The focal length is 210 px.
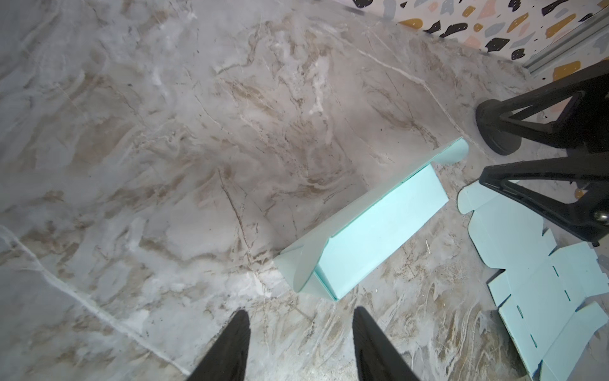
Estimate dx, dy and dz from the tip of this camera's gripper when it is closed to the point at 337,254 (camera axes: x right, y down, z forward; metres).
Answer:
(0.027, -0.015, 0.058)

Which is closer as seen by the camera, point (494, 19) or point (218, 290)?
point (218, 290)

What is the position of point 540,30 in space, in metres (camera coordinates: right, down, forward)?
(0.576, -0.380, 0.517)

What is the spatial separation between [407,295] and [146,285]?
30.1 centimetres

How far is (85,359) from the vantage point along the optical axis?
173mm

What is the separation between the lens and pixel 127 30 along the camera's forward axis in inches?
9.59

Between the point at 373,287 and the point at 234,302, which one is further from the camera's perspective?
the point at 373,287

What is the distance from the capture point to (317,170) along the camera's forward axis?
0.933 feet

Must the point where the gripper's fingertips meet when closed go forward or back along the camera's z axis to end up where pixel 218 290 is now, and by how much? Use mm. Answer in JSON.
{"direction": "forward", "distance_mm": 121}

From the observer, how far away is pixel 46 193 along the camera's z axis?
188 millimetres

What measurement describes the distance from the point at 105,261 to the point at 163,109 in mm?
153

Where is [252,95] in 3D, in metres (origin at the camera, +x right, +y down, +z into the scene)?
(-0.063, -0.127, 0.278)

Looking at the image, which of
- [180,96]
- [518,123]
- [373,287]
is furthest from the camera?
[373,287]

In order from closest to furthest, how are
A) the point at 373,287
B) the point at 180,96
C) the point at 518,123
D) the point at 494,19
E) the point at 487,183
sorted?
the point at 487,183 < the point at 518,123 < the point at 180,96 < the point at 373,287 < the point at 494,19

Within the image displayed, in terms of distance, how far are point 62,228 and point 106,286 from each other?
61 millimetres

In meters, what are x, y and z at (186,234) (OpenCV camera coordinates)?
(-0.115, 0.032, 0.217)

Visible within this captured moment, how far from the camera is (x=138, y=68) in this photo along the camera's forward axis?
0.238 meters

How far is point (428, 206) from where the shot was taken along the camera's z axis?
192 millimetres

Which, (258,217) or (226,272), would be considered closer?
(226,272)

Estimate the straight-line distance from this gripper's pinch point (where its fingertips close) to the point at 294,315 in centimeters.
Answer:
15.5

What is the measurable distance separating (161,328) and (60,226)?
121 mm

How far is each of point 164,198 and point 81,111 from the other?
112mm

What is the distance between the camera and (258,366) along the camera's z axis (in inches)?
8.35

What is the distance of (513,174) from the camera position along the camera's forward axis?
0.158m

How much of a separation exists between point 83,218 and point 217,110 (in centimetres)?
16.4

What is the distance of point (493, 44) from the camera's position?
53.5cm

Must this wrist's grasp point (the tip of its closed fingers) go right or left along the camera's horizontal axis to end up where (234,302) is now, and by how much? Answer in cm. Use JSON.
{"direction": "left", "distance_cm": 6.6}
